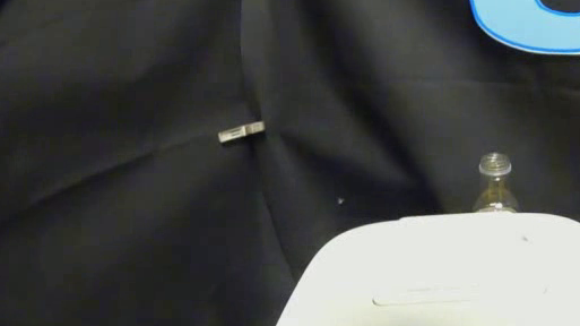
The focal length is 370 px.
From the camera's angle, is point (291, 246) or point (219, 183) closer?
point (219, 183)

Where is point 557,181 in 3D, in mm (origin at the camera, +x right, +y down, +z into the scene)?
(409, 21, 448)

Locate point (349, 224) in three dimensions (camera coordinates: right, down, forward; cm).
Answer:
(14.0, 16.4, 83.7)

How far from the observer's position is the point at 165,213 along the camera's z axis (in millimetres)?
783

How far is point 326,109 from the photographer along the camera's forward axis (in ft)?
2.513

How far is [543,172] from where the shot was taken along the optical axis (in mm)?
463

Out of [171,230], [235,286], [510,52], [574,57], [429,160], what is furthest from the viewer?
[235,286]

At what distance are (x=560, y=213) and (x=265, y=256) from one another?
707 millimetres

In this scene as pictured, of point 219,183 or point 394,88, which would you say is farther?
point 219,183

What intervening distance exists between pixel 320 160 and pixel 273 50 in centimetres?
31.2

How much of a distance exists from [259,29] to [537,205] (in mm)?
732

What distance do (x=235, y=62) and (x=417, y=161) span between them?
503 millimetres

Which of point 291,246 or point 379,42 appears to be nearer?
point 379,42

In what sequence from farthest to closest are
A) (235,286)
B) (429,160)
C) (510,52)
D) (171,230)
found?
1. (235,286)
2. (171,230)
3. (429,160)
4. (510,52)

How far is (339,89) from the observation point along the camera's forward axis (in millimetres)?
725

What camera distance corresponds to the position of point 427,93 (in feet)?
1.900

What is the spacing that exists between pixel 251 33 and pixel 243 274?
647mm

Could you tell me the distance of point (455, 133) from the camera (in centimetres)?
56.3

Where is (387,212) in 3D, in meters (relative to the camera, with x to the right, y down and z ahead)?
(0.206, 0.118, 0.740)

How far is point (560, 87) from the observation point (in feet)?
1.346

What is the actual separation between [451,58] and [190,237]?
0.676 m

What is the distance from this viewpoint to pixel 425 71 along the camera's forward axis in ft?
1.872

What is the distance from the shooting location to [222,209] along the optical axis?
2.801 ft
